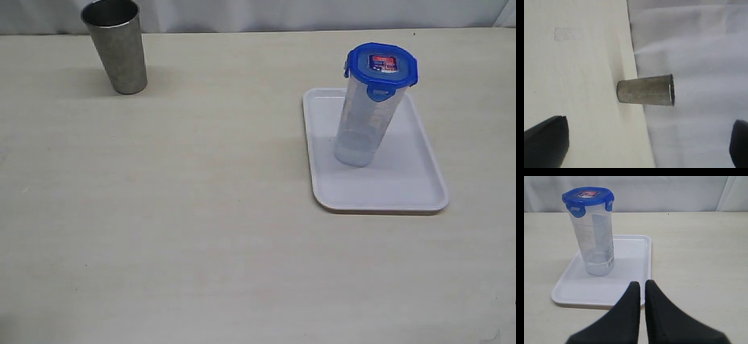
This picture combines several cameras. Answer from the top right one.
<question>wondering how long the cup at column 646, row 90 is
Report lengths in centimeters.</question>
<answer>16.2 cm.</answer>
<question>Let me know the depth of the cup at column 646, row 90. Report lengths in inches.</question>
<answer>19.9 in.</answer>
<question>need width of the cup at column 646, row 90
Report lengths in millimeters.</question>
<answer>72 mm.</answer>
